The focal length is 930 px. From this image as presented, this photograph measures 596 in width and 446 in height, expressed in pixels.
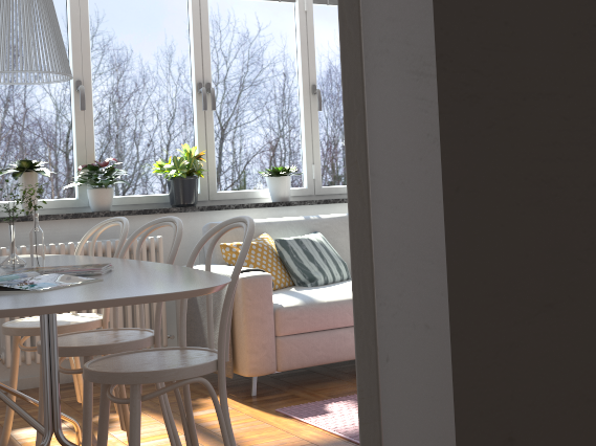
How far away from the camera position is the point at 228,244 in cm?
506

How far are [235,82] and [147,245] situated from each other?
1.34m

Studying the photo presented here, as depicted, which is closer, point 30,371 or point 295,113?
point 30,371

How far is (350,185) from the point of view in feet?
2.55

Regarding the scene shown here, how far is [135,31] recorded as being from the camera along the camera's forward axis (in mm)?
5711

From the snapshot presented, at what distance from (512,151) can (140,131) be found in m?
5.17

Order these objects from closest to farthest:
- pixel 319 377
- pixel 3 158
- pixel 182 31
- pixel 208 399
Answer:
pixel 208 399 → pixel 319 377 → pixel 3 158 → pixel 182 31

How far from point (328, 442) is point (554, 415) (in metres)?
3.05

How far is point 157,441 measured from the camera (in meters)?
3.89

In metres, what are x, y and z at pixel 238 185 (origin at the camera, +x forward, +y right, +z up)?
(6.03, -0.38, 0.24)

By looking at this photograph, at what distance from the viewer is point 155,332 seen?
3268mm

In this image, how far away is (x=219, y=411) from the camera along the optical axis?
8.81 ft

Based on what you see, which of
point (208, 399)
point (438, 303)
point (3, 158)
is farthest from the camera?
point (3, 158)

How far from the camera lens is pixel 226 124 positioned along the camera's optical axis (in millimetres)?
5996

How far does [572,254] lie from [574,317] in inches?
2.0

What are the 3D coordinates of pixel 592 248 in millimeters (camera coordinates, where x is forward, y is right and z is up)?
(752, 242, -21)

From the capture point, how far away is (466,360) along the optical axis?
0.69 metres

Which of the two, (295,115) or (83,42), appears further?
(295,115)

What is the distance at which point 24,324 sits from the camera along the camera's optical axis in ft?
12.6

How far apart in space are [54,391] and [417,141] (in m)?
2.06

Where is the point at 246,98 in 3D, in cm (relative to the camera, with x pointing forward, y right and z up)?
(606, -33, 81)

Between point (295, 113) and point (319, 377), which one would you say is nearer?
point (319, 377)

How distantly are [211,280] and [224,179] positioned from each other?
12.0 ft
